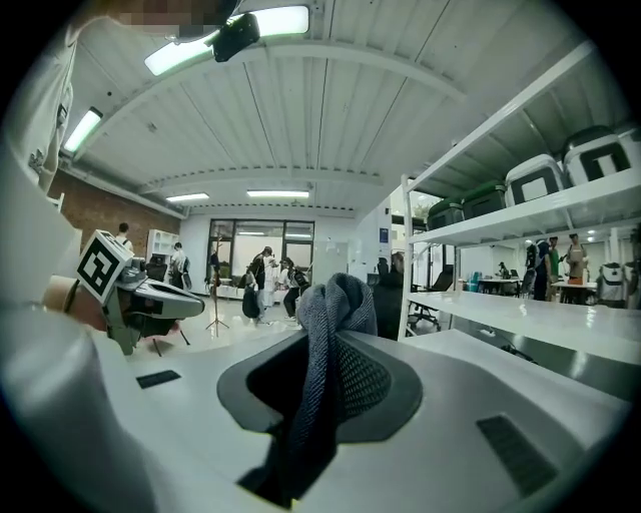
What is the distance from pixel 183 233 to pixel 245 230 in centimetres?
224.6

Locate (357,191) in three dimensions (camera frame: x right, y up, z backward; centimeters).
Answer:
(79.7, 147.7, -322.3)

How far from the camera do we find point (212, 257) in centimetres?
210.4

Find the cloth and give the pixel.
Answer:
(332,341)

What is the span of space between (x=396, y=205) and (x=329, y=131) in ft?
13.104

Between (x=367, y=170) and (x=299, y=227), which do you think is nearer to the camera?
(x=367, y=170)

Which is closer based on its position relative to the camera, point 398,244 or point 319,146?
point 319,146

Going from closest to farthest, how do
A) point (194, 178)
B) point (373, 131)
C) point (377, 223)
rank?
point (373, 131) → point (194, 178) → point (377, 223)

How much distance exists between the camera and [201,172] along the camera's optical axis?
231.0 cm

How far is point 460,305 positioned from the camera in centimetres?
61.0

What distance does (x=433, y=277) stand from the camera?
4641mm

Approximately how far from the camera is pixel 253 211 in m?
4.258

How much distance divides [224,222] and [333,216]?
134.05 inches

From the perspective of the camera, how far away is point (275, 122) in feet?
4.778

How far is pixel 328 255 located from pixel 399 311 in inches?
97.42

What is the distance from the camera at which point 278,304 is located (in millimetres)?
4123

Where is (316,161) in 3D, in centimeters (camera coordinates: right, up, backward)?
(-7.7, 156.9, -225.4)

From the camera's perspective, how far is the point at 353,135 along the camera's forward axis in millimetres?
1653
